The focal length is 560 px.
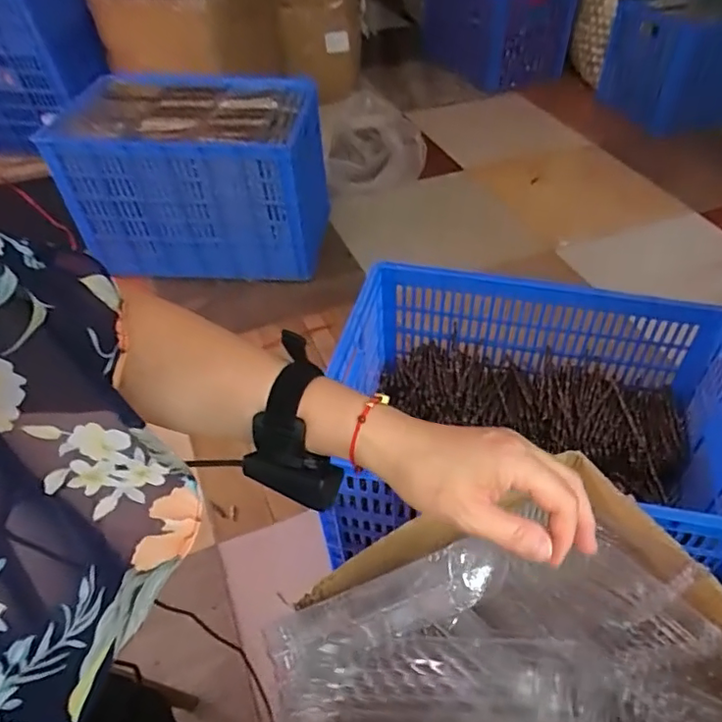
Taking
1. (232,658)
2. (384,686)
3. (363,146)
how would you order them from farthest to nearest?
(363,146)
(232,658)
(384,686)

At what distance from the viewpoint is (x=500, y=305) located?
1040mm

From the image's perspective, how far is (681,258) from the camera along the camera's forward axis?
168.1 cm

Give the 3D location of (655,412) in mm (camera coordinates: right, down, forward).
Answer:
(561, 98, 1009)

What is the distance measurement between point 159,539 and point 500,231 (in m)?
1.61

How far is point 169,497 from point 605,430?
2.779ft

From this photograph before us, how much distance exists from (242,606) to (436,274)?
759 millimetres

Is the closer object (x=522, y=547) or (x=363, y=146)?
(x=522, y=547)

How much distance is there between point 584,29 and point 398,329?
6.838ft

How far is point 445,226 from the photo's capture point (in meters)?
1.82

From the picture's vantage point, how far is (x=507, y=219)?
1779 millimetres

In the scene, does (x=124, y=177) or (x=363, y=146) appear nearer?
(x=124, y=177)

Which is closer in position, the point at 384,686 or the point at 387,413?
the point at 387,413

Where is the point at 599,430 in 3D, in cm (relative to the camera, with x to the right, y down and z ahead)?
(44.5, 12.9, 99.3)

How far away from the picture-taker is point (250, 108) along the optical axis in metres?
1.59

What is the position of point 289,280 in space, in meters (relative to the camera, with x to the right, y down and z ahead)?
(-0.200, -0.229, 1.696)

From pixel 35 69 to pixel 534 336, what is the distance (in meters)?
1.90

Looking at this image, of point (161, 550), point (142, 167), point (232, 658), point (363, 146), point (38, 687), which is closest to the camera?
point (38, 687)

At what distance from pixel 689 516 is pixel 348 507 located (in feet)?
1.57

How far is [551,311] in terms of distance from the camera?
101.9 centimetres

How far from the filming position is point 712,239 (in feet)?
5.40

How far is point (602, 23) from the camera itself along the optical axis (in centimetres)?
238.7

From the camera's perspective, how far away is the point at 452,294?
1059 millimetres
